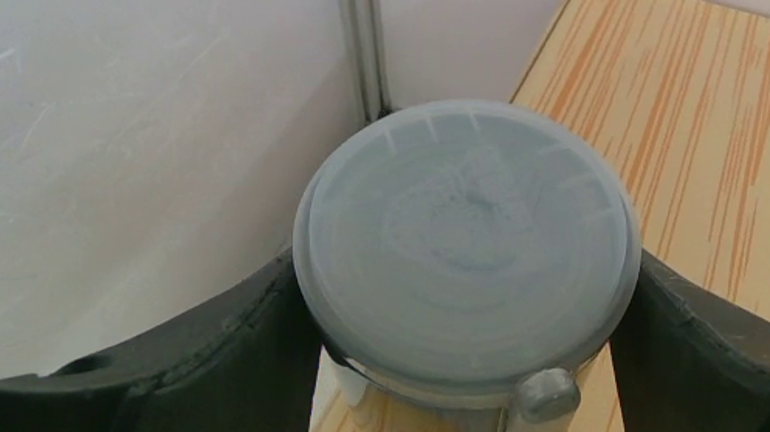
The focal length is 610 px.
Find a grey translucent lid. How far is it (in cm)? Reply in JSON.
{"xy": [465, 242], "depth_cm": 11.0}
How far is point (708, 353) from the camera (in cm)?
8.0
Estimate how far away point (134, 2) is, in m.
0.381
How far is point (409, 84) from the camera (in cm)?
72.0
